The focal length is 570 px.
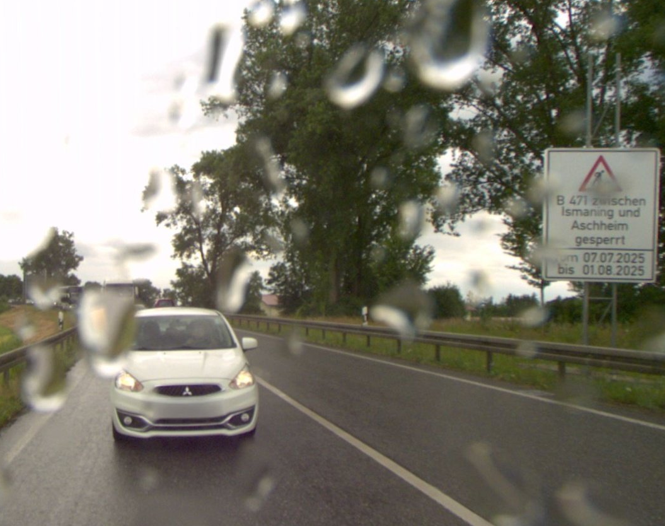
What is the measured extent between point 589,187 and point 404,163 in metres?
57.7

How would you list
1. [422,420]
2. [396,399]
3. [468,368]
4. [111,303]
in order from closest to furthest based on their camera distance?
[422,420], [396,399], [468,368], [111,303]

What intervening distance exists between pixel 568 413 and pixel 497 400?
1.17 m

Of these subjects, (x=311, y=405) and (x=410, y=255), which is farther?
(x=410, y=255)

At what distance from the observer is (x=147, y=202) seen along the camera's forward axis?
76.5m

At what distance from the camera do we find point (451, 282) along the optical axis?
7114 cm

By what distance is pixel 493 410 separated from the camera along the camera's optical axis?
355 inches

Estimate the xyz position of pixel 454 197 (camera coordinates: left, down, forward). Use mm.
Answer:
(-9516, -5566, 56005)

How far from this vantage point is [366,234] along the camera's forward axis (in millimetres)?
66621

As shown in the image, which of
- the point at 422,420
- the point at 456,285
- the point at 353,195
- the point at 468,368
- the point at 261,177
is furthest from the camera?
the point at 456,285

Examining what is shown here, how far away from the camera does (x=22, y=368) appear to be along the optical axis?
32.1 ft

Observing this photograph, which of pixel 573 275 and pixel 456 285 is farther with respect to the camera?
pixel 456 285

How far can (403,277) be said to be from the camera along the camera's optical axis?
33.3 metres

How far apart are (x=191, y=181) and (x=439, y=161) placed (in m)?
31.1

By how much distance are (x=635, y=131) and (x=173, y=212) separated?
45.4 metres

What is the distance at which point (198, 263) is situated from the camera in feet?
250

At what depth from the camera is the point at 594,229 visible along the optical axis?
12656 millimetres

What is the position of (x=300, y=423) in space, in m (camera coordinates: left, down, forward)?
(0.47, 2.14, 7.77)

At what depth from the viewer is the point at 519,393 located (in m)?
10.8

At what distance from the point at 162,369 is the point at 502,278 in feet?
27.2

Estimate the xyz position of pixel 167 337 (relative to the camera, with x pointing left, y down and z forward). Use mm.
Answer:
(2606, 1160, 8711)

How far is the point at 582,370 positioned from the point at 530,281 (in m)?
2.77

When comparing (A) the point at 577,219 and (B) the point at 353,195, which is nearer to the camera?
(A) the point at 577,219
